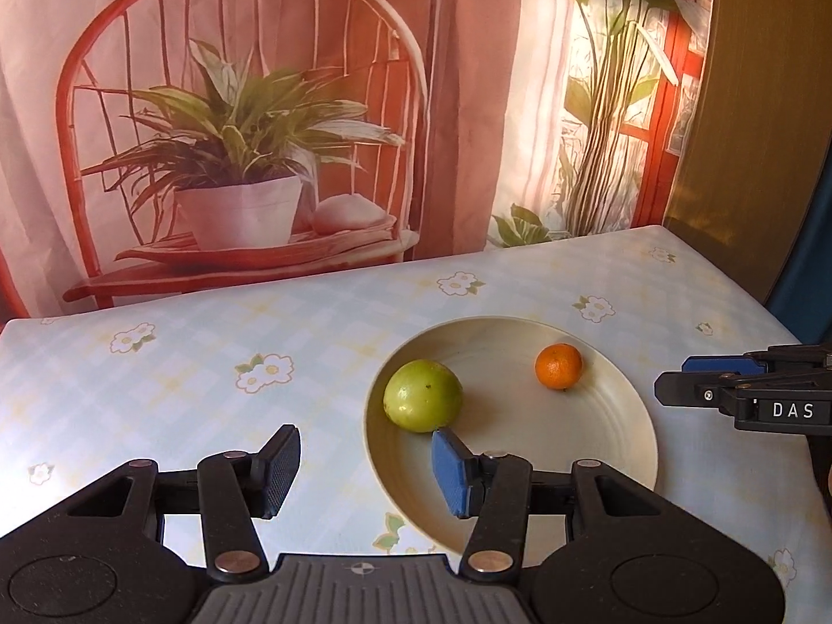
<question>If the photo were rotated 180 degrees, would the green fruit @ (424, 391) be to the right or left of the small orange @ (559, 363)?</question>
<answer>Right</answer>
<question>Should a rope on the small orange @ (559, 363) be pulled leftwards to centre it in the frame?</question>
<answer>Yes</answer>
